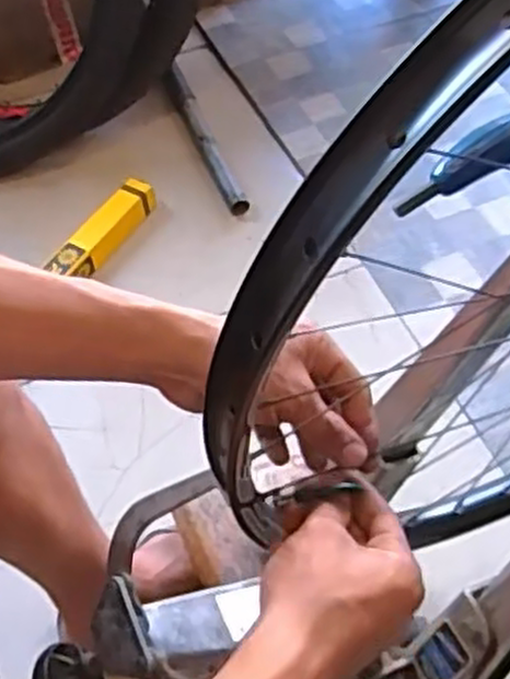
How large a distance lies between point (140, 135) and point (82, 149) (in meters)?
0.101

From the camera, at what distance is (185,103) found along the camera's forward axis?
1.331m

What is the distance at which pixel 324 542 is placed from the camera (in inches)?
17.54

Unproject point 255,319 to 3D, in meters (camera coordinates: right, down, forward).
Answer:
(0.000, -0.009, 0.364)

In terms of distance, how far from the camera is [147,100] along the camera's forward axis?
1354mm

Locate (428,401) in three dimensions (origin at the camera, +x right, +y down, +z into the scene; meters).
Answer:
(0.141, 0.049, 0.697)

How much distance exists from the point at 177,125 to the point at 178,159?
0.226 ft

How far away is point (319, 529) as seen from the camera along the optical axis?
45.4 centimetres

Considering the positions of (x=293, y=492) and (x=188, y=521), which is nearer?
(x=293, y=492)

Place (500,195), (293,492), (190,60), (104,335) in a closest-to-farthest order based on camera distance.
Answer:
(104,335) < (293,492) < (500,195) < (190,60)

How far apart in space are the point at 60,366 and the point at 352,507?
0.629 ft

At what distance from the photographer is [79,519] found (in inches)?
27.93

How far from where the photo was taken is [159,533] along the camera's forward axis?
0.915 meters

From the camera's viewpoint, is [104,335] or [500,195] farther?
[500,195]

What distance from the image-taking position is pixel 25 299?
1.338ft

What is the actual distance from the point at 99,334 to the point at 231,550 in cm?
48.7

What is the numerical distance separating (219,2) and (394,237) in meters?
0.694

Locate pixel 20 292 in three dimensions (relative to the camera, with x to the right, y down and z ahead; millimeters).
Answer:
(-119, -24, 407)

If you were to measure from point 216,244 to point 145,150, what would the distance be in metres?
0.260

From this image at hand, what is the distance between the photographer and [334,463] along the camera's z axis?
1.650ft

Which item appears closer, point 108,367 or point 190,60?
point 108,367

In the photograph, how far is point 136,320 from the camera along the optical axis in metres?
0.439

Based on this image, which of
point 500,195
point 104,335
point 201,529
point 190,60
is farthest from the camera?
point 190,60
